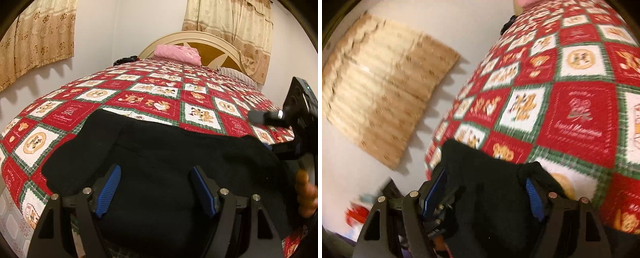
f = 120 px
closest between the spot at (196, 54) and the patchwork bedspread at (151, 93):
the patchwork bedspread at (151, 93)
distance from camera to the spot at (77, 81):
15.2 in
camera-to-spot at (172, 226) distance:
2.7 in
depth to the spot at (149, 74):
18.2 in
